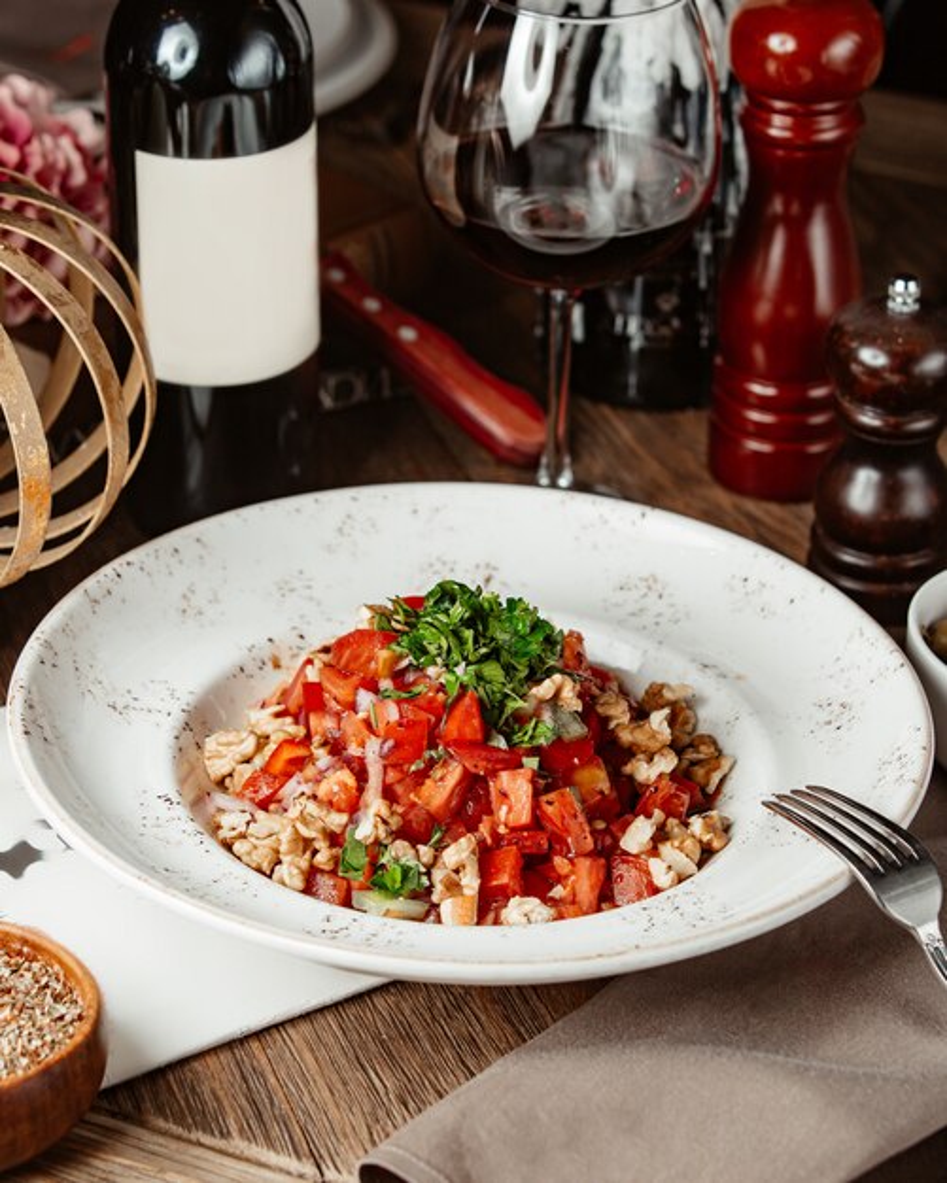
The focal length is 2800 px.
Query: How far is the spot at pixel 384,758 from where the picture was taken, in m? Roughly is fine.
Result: 0.86 m
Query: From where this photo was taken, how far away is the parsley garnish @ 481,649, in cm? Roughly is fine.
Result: 86 cm
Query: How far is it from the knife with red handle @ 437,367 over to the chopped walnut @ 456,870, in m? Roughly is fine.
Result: 0.34 m
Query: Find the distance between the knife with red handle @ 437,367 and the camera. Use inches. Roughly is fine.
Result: 44 in
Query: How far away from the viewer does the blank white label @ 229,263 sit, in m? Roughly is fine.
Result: 0.99 m
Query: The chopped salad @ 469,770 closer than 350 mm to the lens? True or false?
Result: false
